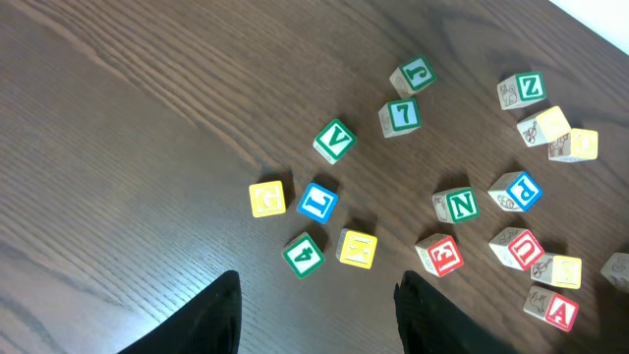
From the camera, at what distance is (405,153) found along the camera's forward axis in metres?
0.34

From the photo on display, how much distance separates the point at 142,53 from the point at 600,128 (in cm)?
50.9

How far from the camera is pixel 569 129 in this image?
1.068 feet

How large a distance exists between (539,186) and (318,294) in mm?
246

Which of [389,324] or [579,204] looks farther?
[579,204]

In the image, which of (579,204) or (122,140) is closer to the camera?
(122,140)

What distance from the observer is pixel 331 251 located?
0.32m

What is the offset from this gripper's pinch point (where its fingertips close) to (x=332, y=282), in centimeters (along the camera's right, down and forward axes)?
(1.7, 7.2, 22.7)

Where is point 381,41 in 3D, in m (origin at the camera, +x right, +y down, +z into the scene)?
(0.071, -0.148, 0.348)

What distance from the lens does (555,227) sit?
347 mm

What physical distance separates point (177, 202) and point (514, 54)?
15.78 inches

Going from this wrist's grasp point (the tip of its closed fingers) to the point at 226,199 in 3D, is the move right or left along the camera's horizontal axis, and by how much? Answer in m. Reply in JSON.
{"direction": "left", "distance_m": 0.089}

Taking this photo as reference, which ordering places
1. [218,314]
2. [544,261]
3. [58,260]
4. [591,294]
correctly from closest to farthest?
[218,314] → [58,260] → [544,261] → [591,294]

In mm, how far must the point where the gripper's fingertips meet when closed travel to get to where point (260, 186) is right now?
206

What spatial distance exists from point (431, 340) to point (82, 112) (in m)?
0.37

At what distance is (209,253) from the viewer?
0.31m

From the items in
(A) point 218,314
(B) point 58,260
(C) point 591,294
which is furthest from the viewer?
(C) point 591,294

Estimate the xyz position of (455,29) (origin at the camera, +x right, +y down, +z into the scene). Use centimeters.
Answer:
(15.6, -16.7, 35.6)

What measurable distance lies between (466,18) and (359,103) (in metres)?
0.16

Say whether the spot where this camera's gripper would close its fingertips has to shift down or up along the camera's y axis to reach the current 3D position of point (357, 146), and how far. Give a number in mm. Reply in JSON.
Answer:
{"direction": "up", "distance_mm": 66}

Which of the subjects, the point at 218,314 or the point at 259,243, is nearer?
the point at 218,314

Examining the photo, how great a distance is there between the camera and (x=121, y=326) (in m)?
0.30

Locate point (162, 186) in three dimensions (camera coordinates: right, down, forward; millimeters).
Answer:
(-153, 9, 315)

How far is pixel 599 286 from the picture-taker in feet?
1.14

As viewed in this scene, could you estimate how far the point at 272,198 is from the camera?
293 mm

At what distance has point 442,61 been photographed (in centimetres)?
35.2

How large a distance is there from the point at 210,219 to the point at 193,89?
133 millimetres
